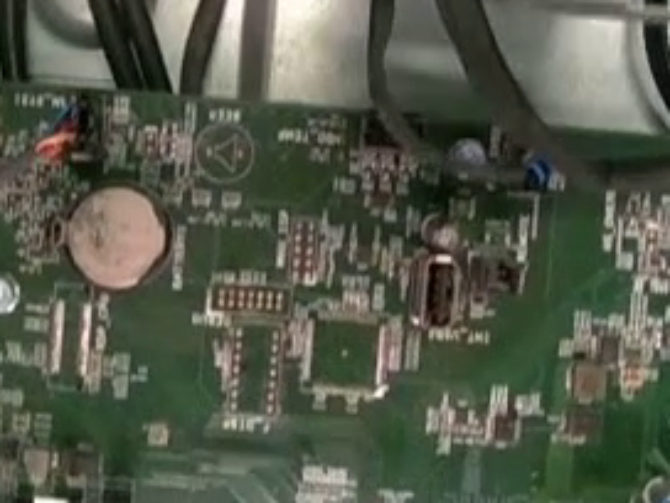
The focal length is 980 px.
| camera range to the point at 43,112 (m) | 0.20 |
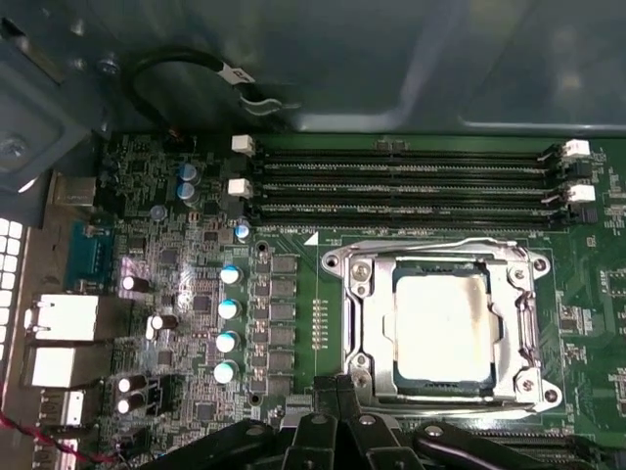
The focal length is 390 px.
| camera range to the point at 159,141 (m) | 0.19 |
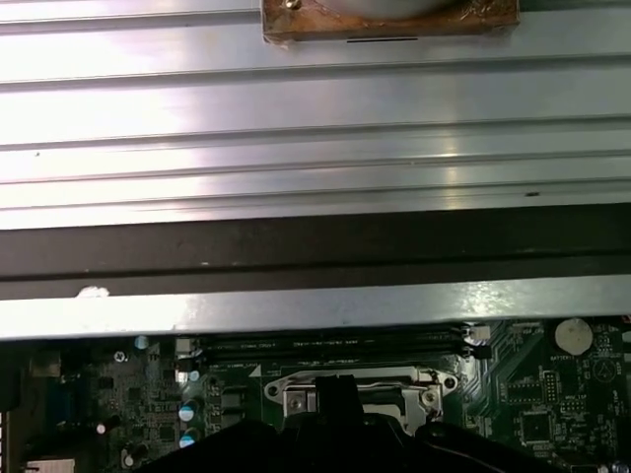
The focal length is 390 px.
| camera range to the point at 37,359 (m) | 0.19 |
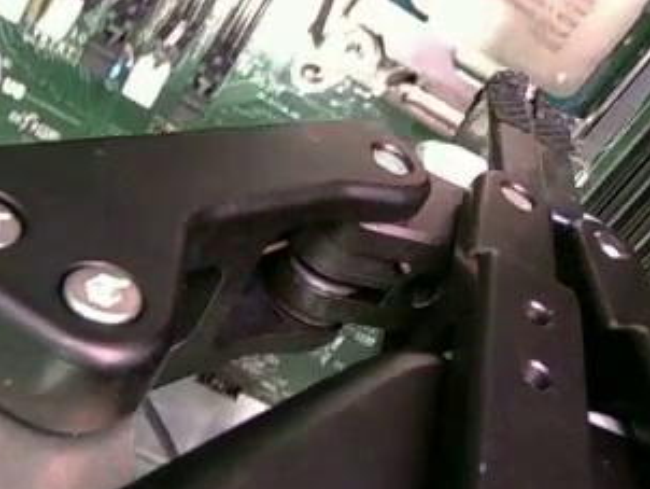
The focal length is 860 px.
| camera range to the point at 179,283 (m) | 0.08 |
